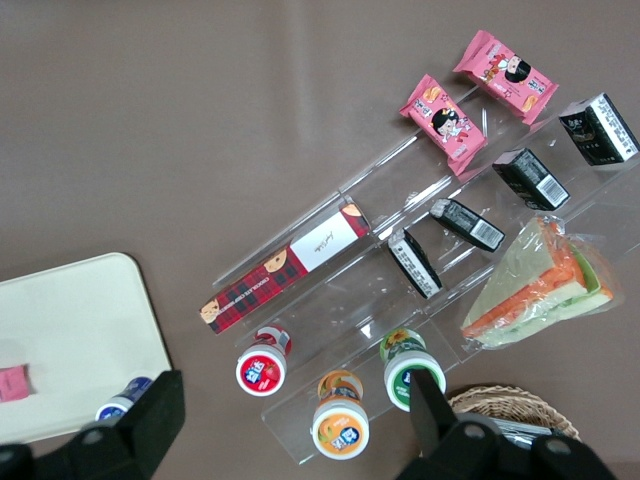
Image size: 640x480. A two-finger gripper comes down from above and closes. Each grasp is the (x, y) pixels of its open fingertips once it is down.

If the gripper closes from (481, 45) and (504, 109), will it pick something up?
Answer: No

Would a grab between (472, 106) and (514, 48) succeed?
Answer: Yes

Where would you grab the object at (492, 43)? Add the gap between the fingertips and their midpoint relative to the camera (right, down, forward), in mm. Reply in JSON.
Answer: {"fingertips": [[476, 109], [522, 55]], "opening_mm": 88, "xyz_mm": [229, -207, 501]}

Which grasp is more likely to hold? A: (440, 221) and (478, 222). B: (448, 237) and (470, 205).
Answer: B

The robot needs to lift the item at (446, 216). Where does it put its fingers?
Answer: [[449, 242], [474, 204]]

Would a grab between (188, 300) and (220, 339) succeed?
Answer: No

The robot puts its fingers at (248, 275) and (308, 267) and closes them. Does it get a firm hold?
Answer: No

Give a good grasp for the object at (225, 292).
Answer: [[270, 245], [299, 286]]

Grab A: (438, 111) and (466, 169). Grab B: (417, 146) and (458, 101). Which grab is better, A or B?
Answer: B

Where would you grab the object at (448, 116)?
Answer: [[414, 146], [464, 106]]

